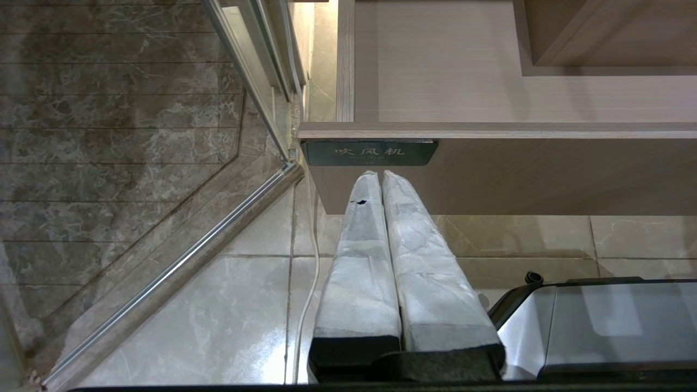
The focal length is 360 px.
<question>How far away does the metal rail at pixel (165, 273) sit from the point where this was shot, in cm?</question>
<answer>60.2 centimeters.</answer>
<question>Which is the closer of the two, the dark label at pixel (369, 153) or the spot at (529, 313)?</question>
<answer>The dark label at pixel (369, 153).</answer>
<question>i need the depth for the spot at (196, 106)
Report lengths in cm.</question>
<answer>69.5 centimeters.</answer>
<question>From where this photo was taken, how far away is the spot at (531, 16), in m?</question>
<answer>0.456 meters.</answer>
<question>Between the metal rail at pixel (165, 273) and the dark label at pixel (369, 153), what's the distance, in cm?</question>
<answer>50.6 centimeters.</answer>
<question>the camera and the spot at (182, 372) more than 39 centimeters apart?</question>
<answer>Yes.</answer>
